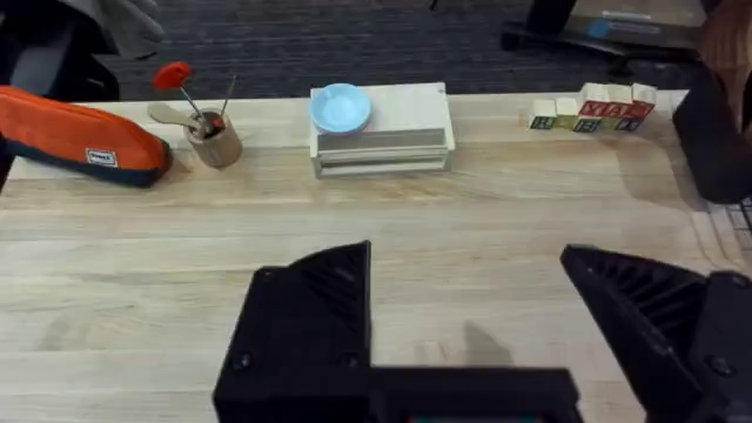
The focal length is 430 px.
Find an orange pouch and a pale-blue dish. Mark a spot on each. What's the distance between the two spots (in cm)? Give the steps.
Orange pouch: pixel (74, 136), depth ~ 54.0 cm
Pale-blue dish: pixel (341, 103), depth ~ 56.2 cm
Difference in the image plane ~ 33.8 cm
Depth difference = 56.2 - 54.0 = 2.2 cm
Straight-line distance = sqrt(difference in the image plane**2 + depth difference**2) = sqrt(33.8**2 + 2.2**2) = 33.9 cm
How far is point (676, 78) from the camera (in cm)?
178.4
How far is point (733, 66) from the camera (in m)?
0.447
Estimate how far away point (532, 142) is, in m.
0.612
